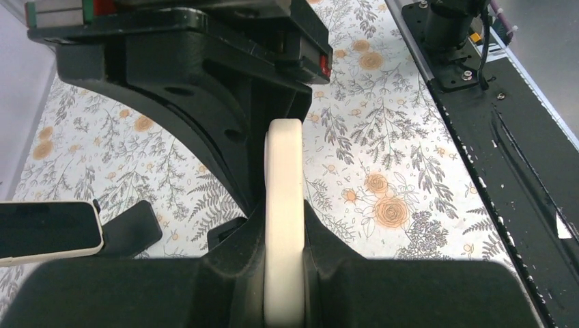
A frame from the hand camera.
(1) Can you tell how far the spot at (285,267) is from the camera in millimeters?
Solution: 84
(2) dist the spot at (78,98) to the spot at (298,264) in millimeters?
Solution: 680
(3) For the log: distance between the spot at (339,241) and the spot at (148,198) in millimeters?
Solution: 421
